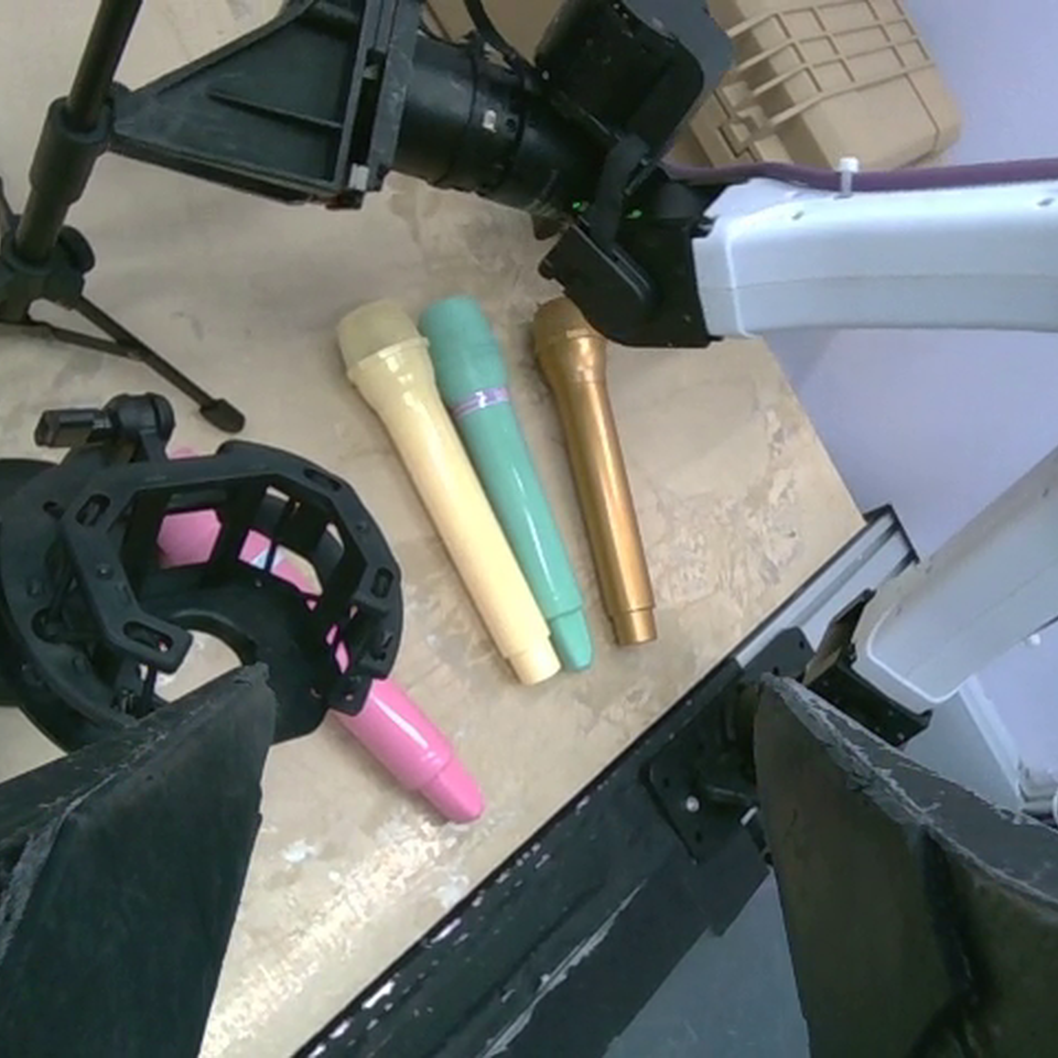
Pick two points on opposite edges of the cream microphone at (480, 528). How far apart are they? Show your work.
Actual span ≈ 23.0 cm
Endpoints: (360, 310), (558, 669)
Span in pixels = √((558 − 360)² + (669 − 310)²) = 410 px
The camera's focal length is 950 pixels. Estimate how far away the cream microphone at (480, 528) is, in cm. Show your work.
Distance from the camera = focal length × actual span ÷ span in pixels = 950 × 23.0 ÷ 410 = 53.3 cm
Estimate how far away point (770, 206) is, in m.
0.388
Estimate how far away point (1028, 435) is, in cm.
75.3
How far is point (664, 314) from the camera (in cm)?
42.2
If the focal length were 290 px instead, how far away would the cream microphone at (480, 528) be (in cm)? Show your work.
Distance from the camera = focal length × actual span ÷ span in pixels = 290 × 23.0 ÷ 410 = 16.3 cm
